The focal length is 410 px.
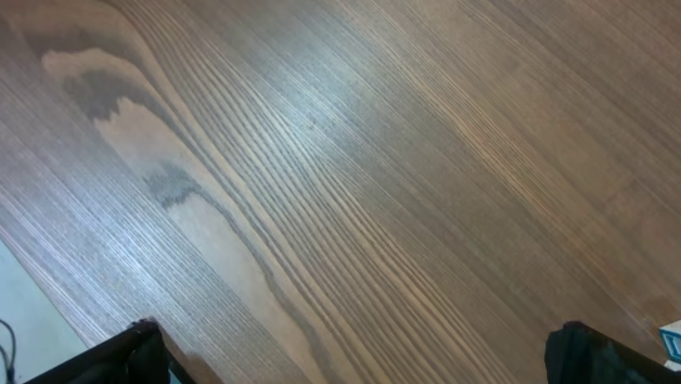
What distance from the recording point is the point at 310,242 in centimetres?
40.4

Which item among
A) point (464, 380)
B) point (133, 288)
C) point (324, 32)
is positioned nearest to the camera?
point (464, 380)

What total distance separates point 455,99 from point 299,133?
0.165m

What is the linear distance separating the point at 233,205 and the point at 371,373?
0.212m

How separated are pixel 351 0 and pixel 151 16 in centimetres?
21.8

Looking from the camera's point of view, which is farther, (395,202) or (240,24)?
(240,24)

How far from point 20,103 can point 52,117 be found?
0.038 m

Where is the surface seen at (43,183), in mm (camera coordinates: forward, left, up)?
(432, 304, 8)

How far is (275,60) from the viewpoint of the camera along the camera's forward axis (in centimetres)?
43.6

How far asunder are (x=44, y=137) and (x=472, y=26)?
464 millimetres

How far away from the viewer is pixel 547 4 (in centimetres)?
42.6

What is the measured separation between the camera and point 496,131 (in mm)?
408

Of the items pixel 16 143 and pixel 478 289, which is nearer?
pixel 478 289

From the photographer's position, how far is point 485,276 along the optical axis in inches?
15.24

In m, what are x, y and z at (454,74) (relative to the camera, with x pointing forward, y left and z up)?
(0.420, -0.119, 0.122)

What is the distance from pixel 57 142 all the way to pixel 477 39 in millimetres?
452

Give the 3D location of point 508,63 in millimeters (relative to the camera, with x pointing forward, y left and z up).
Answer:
(419, -176, 135)

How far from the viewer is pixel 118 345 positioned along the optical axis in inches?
3.19

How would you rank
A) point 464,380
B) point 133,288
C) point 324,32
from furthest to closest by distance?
point 324,32 → point 133,288 → point 464,380

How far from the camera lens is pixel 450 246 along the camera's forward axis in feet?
1.292

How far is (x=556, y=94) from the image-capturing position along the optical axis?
1.346ft

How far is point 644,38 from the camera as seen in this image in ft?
1.355

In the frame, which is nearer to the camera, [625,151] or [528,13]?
[625,151]
